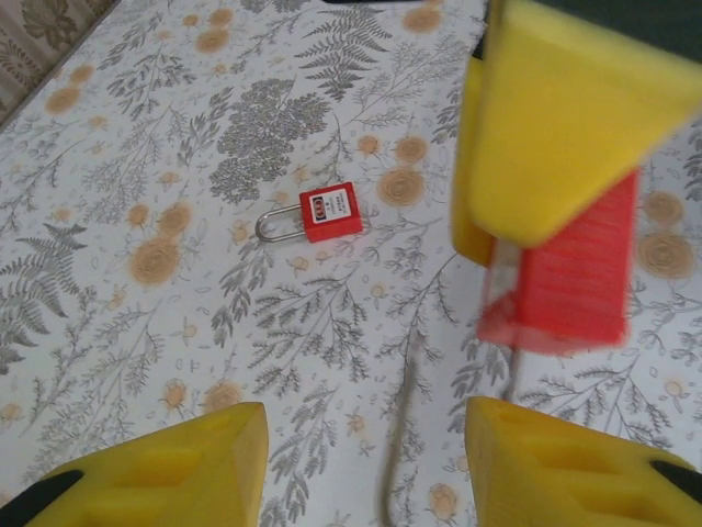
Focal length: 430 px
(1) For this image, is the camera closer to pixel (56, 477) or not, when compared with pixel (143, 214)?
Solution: yes
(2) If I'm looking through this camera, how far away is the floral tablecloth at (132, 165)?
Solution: roughly 16.5in
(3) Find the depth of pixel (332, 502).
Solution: roughly 10.5in
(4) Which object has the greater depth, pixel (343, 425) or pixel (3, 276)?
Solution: pixel (3, 276)
